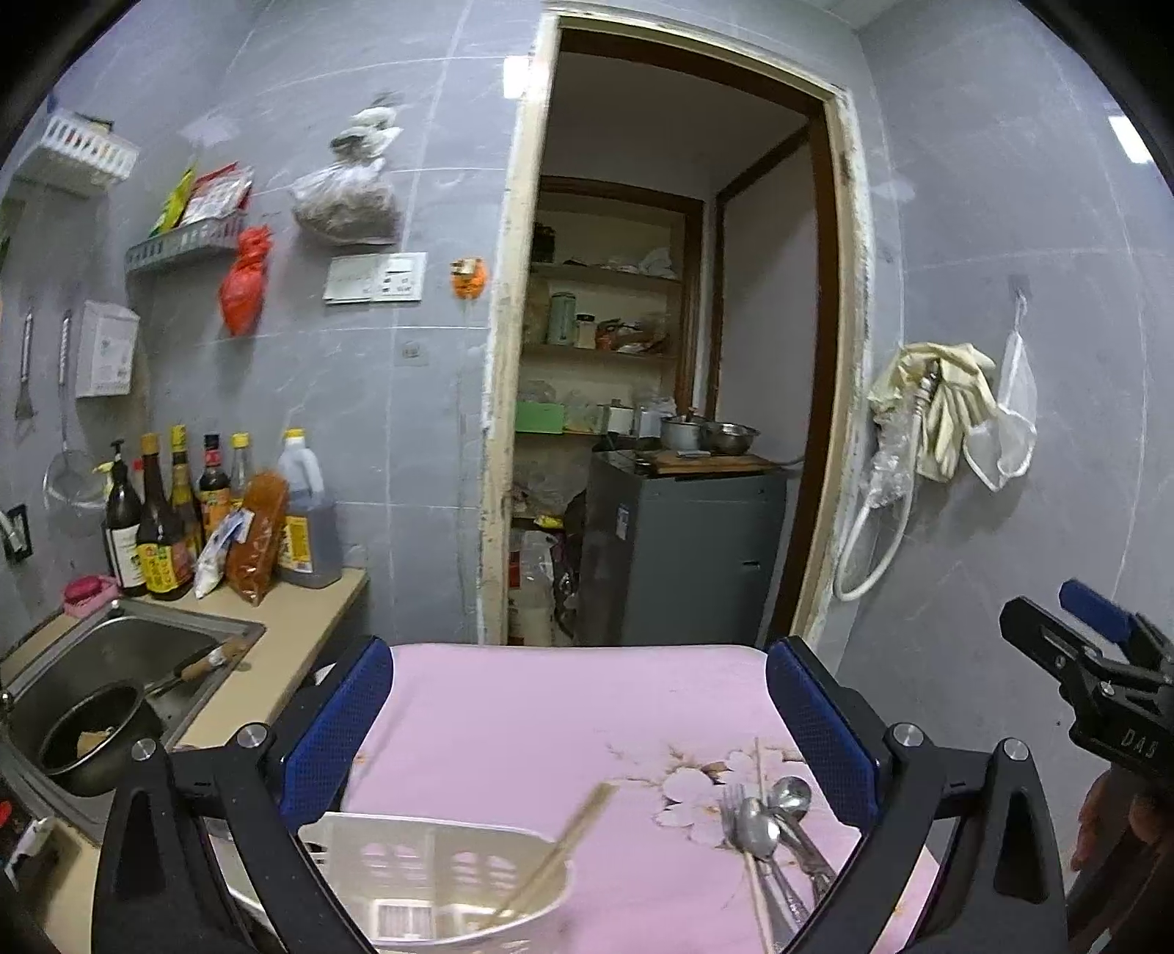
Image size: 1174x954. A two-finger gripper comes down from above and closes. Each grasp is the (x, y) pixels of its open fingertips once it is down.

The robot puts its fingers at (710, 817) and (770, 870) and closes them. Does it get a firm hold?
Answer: No

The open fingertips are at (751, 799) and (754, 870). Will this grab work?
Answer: Yes

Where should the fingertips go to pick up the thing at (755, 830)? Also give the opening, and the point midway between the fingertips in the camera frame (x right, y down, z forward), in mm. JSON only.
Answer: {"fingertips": [[725, 807], [785, 857]], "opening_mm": 76, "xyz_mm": [145, 267, 286]}

